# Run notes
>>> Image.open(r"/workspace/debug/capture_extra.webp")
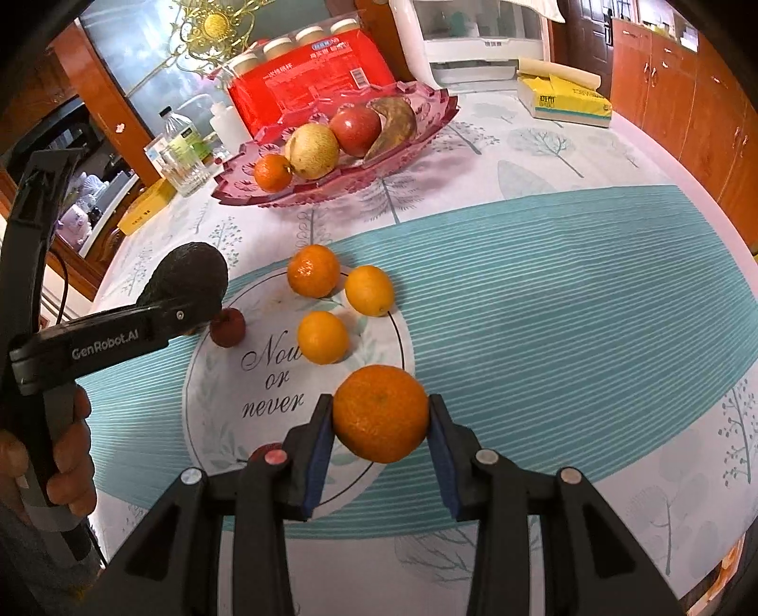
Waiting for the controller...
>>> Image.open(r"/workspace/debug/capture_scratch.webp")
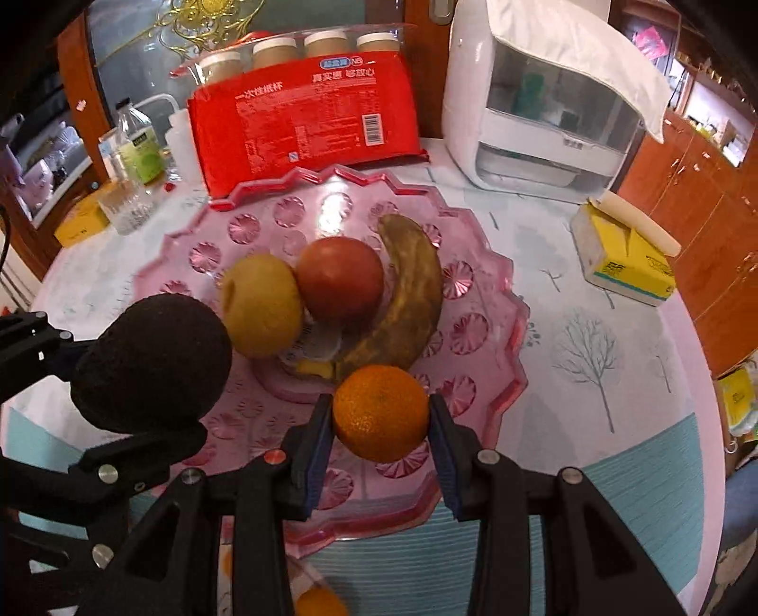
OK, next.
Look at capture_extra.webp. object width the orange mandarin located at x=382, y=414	0.035 metres
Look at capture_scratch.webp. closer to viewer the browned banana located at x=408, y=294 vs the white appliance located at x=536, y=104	the browned banana
